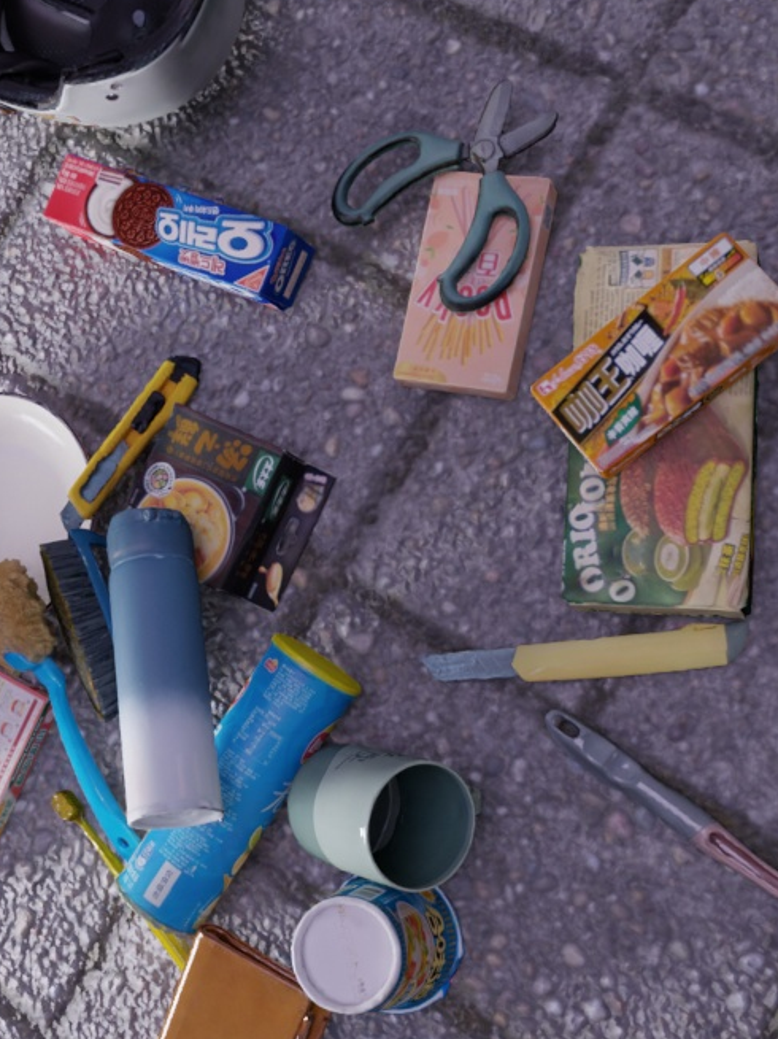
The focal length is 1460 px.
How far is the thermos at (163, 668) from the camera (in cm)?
98.9
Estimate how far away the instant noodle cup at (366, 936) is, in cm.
93.6
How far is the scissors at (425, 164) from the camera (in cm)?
103.1
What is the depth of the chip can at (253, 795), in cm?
101.0
